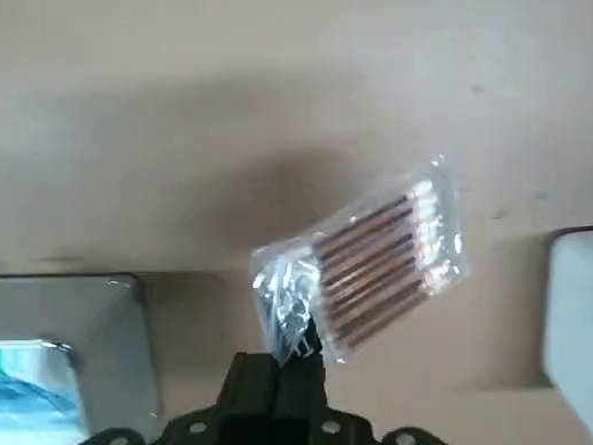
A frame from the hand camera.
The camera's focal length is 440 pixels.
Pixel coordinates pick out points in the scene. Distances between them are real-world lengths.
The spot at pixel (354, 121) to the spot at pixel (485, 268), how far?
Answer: Close to 16.6 centimetres.
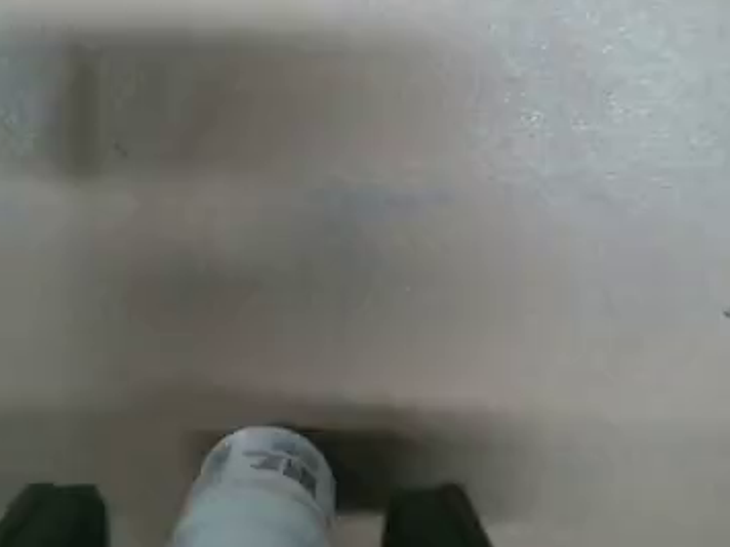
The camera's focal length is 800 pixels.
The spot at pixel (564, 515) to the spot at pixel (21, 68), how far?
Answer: Close to 16.2 centimetres.
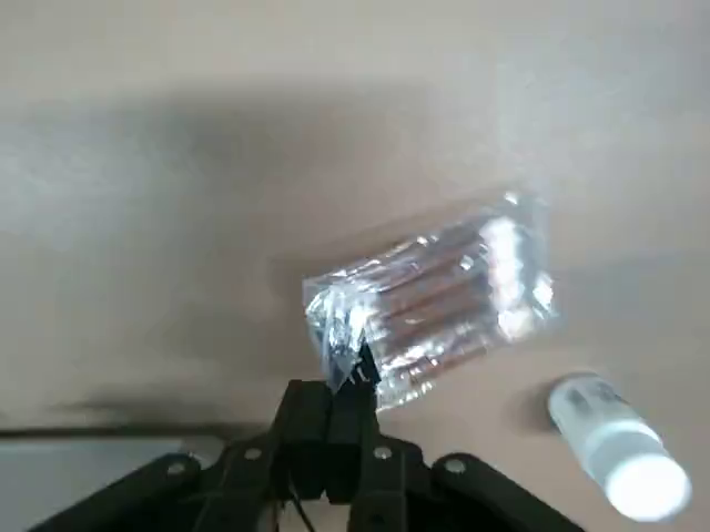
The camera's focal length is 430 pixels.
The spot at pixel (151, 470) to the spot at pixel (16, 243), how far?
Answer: Close to 16.4 centimetres.
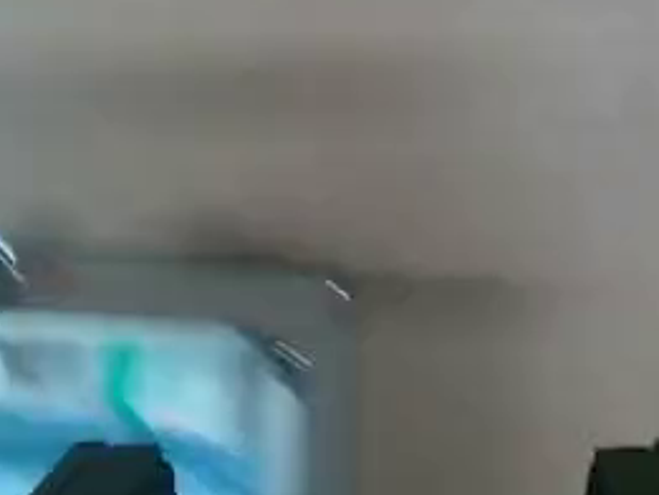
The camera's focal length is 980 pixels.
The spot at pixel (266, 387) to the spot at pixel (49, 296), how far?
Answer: Close to 10.3 centimetres.
